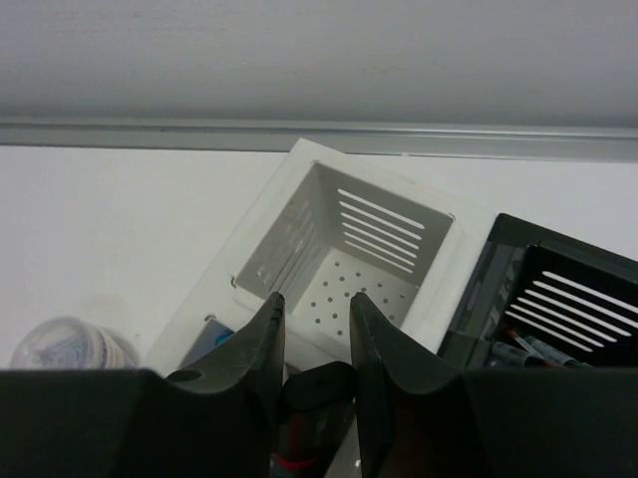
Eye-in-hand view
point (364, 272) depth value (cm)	28.0
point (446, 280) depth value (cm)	16.6
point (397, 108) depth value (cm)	39.4
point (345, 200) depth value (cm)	21.7
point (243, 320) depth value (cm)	16.7
